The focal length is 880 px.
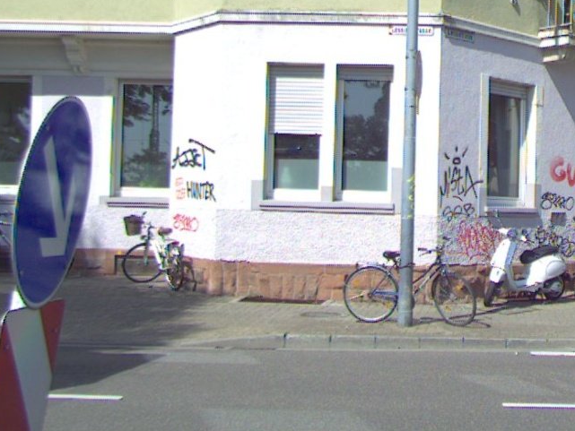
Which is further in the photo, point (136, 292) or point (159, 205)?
point (159, 205)

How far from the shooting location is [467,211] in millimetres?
13615

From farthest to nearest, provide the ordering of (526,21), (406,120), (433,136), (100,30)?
(100,30) > (526,21) > (433,136) > (406,120)

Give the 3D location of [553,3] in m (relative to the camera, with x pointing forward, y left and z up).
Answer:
(14.73, -4.59, 3.56)

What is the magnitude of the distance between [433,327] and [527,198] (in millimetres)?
5049

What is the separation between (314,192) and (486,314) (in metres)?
3.52

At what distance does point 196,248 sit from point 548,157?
6024 millimetres

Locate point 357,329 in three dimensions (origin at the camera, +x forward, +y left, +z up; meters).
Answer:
(10.32, -0.83, -1.27)

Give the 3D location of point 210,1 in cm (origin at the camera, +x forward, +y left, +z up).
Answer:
(1395, 114, 316)

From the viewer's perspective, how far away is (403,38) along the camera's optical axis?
10818 millimetres

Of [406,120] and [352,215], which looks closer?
[406,120]

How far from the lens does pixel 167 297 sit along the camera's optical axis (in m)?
13.0

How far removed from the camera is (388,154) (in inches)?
522

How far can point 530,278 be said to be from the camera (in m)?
13.3

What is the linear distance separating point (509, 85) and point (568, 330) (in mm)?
5464

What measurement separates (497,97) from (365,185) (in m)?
3.14

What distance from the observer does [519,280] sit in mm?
13242

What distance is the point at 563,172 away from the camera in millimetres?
15057

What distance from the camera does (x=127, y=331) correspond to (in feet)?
36.0

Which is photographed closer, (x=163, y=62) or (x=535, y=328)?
(x=535, y=328)

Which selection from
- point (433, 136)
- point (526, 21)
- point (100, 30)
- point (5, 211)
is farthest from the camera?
point (100, 30)

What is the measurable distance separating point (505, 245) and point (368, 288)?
117 inches

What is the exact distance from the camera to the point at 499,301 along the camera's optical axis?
12774mm
